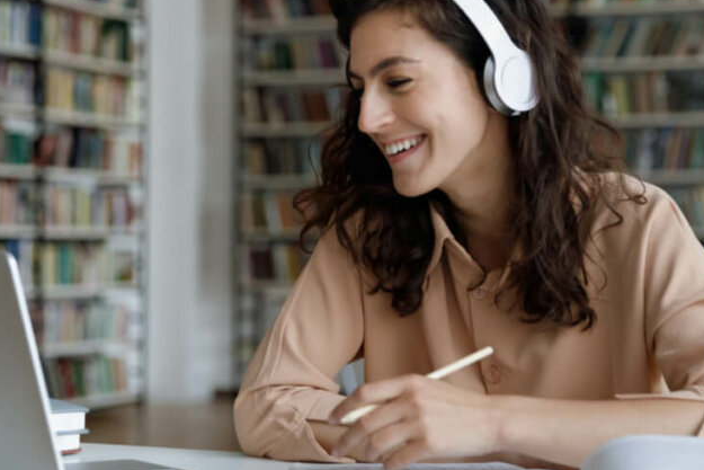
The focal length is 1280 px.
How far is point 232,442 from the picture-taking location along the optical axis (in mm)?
5025

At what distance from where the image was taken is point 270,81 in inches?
270

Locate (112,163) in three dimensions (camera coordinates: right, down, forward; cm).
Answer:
(-117, -35, 629)

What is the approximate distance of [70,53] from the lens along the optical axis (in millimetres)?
6009

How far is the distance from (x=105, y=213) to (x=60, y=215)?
1.12 feet

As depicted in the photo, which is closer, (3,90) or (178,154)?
(3,90)

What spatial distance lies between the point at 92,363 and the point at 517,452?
521 cm

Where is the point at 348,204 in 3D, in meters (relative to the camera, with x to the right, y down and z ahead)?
(0.00, -0.04, 1.64)

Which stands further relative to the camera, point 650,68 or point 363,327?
point 650,68

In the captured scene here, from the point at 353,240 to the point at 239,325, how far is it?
540cm

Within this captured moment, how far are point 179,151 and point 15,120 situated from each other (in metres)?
1.22

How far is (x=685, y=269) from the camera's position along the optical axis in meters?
1.40

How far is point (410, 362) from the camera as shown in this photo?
162cm

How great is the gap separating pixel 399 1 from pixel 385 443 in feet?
2.14

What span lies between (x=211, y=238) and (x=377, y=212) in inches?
215

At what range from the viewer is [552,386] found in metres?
1.49

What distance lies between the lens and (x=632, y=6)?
19.8 feet

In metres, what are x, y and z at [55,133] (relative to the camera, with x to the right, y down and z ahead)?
(-1.37, -0.47, 5.95)

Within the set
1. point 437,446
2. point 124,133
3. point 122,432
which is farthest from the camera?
point 124,133

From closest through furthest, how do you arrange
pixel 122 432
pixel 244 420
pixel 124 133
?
pixel 244 420 < pixel 122 432 < pixel 124 133

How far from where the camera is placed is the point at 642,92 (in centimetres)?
607

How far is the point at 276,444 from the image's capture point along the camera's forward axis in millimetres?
1349

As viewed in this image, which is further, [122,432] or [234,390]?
[234,390]
